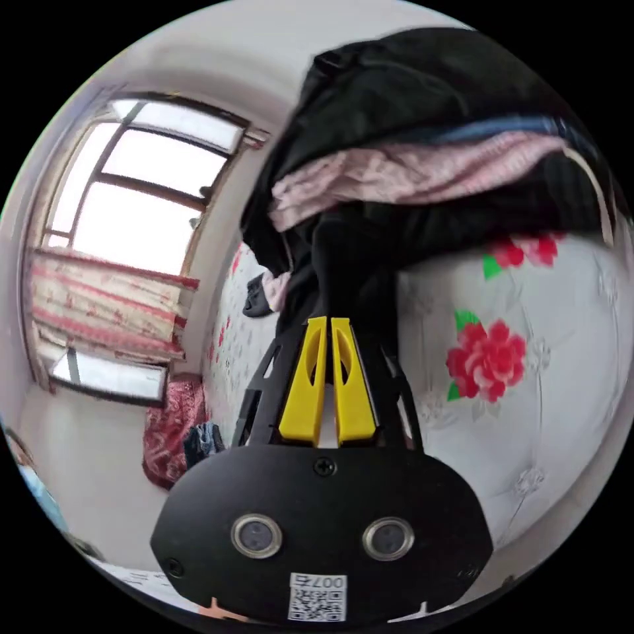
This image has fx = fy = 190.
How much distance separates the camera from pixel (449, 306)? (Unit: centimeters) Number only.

17.4

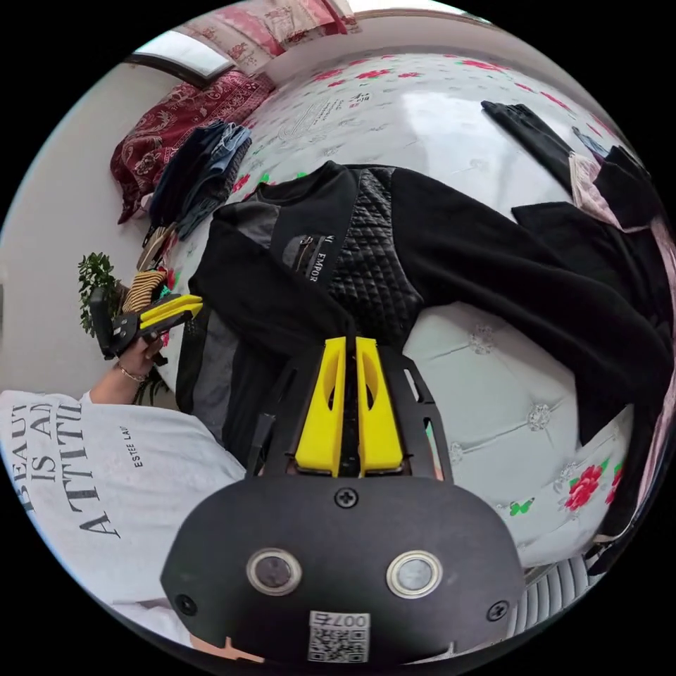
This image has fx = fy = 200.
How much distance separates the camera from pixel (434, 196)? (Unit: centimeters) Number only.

20.0

